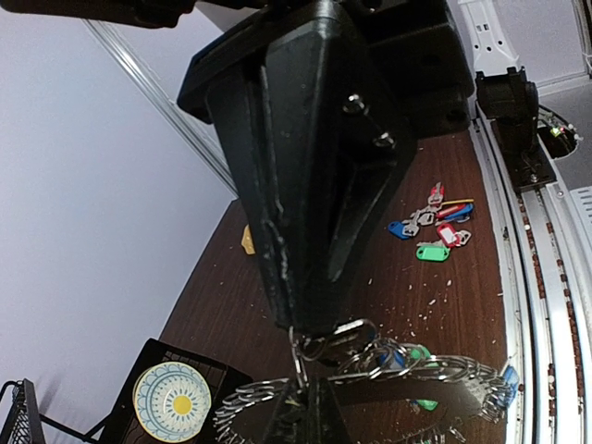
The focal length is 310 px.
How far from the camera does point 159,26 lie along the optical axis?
63 mm

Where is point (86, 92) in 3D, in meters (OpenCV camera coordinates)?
(-0.561, -0.354, 0.609)

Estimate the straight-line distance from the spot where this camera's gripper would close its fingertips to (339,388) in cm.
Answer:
1.0

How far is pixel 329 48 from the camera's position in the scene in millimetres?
64

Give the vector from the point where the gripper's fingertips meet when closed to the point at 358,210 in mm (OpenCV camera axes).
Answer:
(16, -59, 4)

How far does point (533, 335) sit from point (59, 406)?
801 millimetres

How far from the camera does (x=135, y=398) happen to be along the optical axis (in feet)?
1.196

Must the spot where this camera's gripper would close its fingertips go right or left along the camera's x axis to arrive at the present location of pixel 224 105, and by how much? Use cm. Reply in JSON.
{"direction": "left", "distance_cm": 2.5}

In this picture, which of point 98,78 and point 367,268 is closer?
point 367,268

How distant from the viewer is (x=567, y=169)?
0.335 m

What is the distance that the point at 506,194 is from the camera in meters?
0.389

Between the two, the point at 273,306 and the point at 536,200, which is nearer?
the point at 273,306

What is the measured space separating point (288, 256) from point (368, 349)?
0.048m

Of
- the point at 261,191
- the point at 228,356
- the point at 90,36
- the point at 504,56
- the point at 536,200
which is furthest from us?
the point at 90,36

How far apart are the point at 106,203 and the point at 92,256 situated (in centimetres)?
13.2

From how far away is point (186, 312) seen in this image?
0.667 metres

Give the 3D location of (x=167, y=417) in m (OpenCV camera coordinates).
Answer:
(-0.210, 0.286, 0.387)

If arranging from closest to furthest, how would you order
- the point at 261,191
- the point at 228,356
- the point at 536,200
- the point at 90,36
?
the point at 261,191, the point at 536,200, the point at 228,356, the point at 90,36

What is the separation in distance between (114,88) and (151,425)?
0.801 meters

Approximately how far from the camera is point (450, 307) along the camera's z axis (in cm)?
33.4

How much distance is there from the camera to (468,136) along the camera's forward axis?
1.705 feet

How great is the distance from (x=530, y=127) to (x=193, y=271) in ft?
2.628

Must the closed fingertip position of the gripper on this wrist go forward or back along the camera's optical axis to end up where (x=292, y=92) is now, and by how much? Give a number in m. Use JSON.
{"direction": "back", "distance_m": 0.025}

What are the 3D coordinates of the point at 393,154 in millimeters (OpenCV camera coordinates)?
(29, -25, 98)

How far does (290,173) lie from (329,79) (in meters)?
0.024

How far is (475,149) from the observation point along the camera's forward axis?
484 mm

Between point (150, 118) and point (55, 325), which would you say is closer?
point (55, 325)
